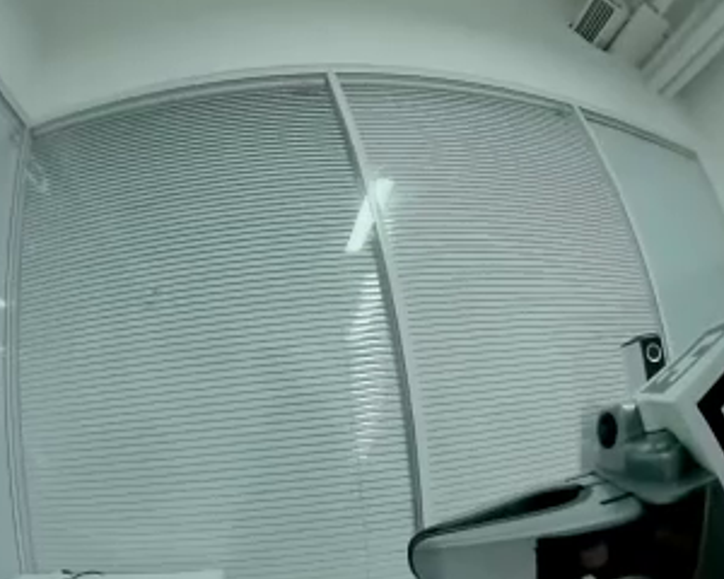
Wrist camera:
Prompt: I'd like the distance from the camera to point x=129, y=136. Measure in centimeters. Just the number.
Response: 111.5

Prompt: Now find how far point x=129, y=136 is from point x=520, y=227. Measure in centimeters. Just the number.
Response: 132.4

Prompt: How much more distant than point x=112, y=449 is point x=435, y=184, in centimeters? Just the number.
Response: 54.4

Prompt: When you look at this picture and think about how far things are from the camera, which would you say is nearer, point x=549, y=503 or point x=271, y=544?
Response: point x=549, y=503

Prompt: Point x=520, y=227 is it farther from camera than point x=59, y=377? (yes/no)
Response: Yes

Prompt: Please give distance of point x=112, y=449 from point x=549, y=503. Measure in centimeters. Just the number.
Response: 97.4

